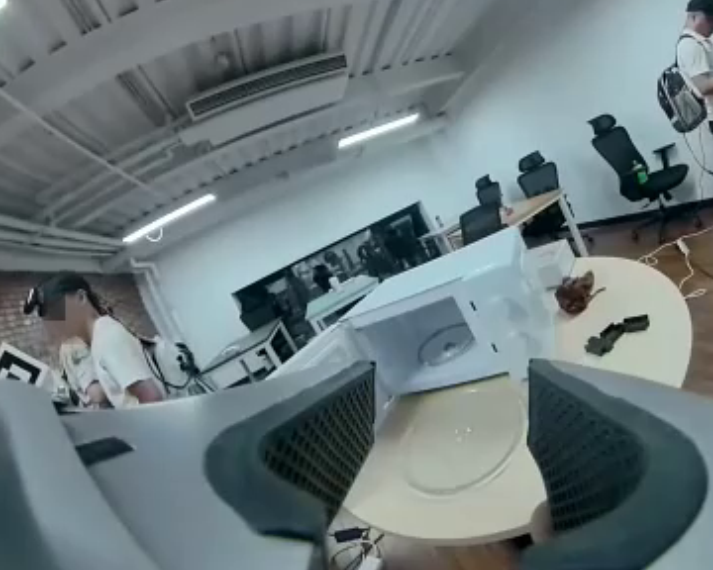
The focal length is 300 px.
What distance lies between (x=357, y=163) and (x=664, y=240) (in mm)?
4174

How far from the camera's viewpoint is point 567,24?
5.366 ft

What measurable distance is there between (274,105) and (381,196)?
241.8 centimetres

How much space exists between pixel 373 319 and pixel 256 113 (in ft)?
8.732

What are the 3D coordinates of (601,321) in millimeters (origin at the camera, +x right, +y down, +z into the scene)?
(521, 108, 521)

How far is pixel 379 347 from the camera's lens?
833mm

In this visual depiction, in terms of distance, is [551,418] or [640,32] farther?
[640,32]

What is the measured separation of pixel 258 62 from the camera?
2264mm

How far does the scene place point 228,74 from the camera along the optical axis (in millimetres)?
2280

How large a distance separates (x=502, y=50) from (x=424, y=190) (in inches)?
99.47

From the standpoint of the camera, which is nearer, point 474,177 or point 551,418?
point 551,418

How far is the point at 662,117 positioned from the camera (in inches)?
54.11

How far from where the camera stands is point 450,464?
19.19 inches

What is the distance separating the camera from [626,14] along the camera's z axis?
1.103m

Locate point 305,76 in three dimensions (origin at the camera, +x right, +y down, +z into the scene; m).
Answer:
(-0.546, -1.774, 2.289)

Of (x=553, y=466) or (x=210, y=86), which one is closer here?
(x=553, y=466)

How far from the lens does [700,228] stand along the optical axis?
1.312 metres

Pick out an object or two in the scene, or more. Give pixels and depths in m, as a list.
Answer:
- plate (462, 452): 0.494 m
